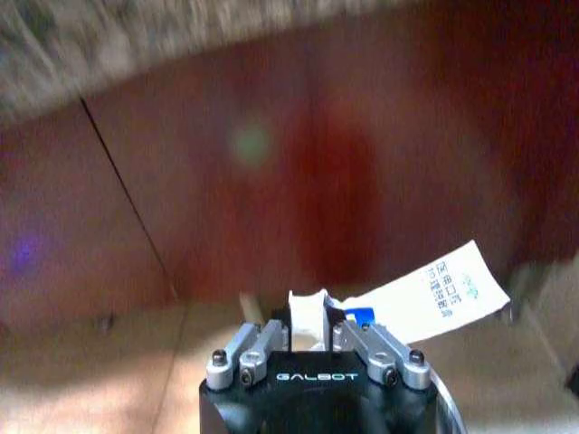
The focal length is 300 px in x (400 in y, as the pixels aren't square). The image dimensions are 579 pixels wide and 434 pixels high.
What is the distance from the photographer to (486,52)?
319 millimetres

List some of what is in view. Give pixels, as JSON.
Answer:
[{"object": "tube", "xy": [432, 294]}]

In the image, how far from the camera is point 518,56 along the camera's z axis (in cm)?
32.4
